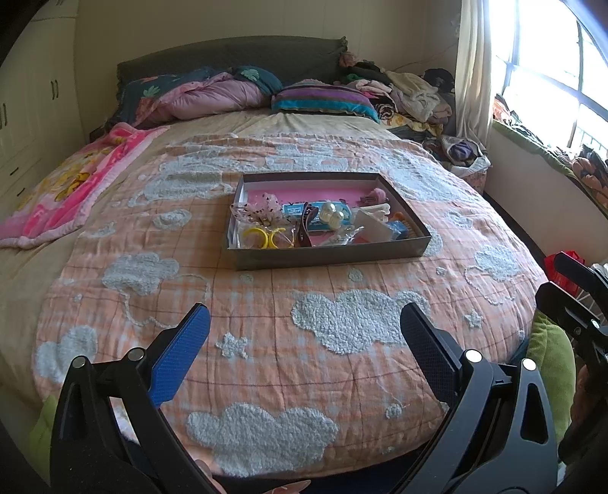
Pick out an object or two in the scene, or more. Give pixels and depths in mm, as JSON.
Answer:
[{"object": "dotted bow", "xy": [266, 211], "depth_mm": 358}, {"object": "dark headband", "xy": [304, 228], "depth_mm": 334}, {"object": "peach quilt", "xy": [266, 342], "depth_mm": 237}, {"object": "grey jewelry box", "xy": [327, 255], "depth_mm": 308}]

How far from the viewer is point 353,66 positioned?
1.534 m

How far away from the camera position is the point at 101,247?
1.031 ft

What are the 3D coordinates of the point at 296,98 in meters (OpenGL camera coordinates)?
(-0.037, 0.778, -1.100)

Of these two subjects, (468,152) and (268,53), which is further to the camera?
(268,53)

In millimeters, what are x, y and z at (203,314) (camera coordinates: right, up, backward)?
(-48, -35, -102)

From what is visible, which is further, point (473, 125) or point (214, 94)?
point (473, 125)

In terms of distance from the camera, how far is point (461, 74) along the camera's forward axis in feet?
3.854

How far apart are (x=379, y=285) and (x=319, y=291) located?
0.278 feet

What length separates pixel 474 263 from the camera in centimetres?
34.1

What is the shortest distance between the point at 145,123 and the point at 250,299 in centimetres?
131.8

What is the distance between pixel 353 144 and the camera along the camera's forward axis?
74.9cm

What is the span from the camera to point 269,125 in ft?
3.000

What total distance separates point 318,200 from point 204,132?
28.94 inches

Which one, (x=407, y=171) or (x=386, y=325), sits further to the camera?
(x=407, y=171)

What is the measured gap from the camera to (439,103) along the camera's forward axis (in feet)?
4.677

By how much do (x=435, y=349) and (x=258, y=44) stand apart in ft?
7.408

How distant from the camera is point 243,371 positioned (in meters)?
0.211
